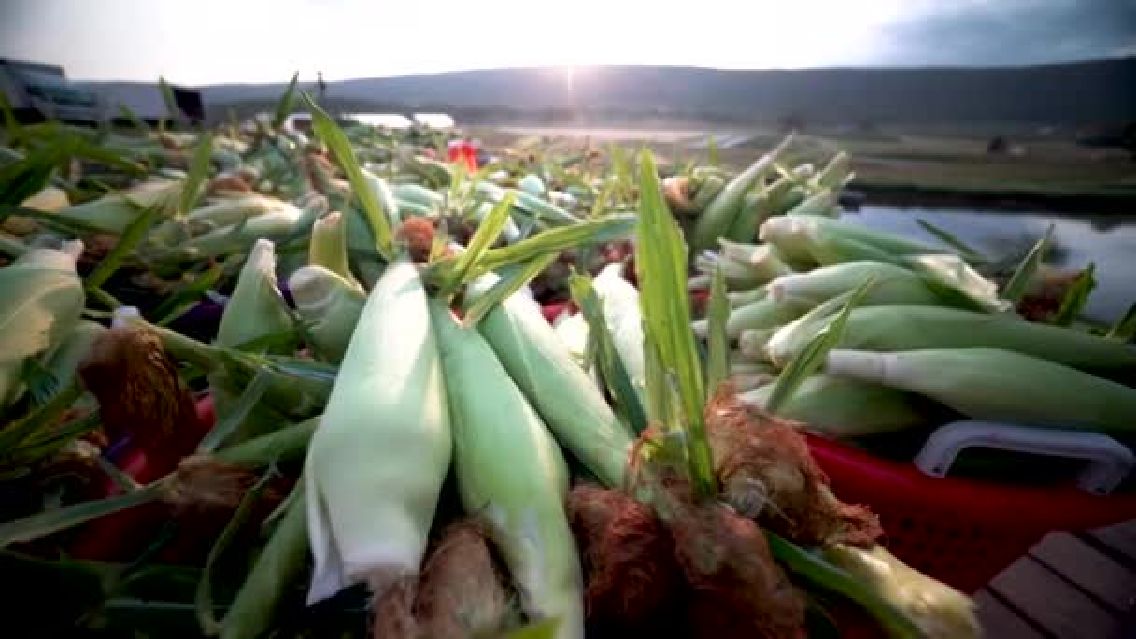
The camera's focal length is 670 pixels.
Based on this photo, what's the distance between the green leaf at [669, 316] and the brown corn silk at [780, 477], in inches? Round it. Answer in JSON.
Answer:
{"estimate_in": 5}
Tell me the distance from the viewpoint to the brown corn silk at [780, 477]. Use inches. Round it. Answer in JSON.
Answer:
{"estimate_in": 15}
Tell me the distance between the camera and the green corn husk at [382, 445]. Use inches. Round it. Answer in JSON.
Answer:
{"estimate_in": 16}
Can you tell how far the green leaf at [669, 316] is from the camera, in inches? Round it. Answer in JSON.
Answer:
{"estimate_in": 16}
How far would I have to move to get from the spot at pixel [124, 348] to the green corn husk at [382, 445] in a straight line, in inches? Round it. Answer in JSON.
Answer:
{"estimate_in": 7}
